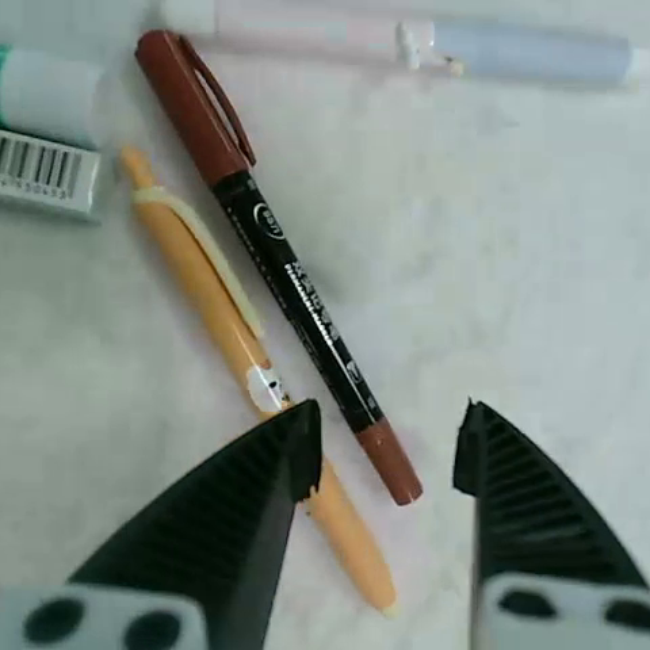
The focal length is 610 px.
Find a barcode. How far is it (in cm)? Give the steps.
Position in the image: (8, 136)
Edges: (12, 181), (21, 140)
Span in the image = sqrt((21 - 12)**2 + (181 - 140)**2) = 42 px
True span ~ 1.1 cm
Distance = focal length * true span / span in the image = 610 * 1.1 / 42 = 16.0 cm
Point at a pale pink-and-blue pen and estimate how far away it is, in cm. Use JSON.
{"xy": [455, 46], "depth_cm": 18.8}
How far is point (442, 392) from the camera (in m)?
0.188
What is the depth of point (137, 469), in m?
0.175
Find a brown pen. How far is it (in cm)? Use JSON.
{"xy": [280, 285], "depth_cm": 17.4}
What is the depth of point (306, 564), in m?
0.181
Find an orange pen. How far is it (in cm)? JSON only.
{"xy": [240, 352], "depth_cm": 17.3}
